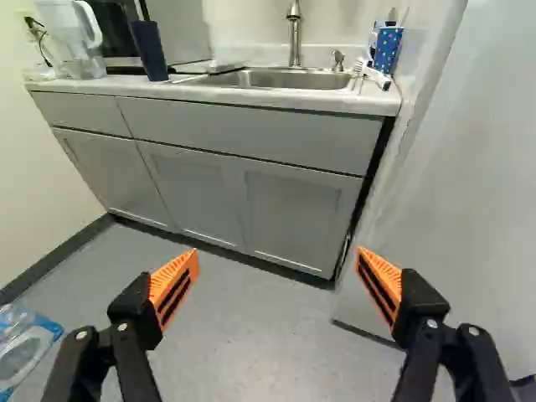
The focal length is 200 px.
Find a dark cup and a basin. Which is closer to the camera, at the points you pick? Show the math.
Dark cup: pixel (146, 33), depth ≈ 59.6 cm
Basin: pixel (293, 79), depth ≈ 87.0 cm
Compare the depths: 59.6 < 87.0
Answer: dark cup
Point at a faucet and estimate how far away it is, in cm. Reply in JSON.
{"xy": [295, 12], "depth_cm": 79.4}
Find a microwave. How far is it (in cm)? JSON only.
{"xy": [182, 28], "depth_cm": 83.4}
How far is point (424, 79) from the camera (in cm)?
30.7
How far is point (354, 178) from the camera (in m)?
0.582
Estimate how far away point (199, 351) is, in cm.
74.7
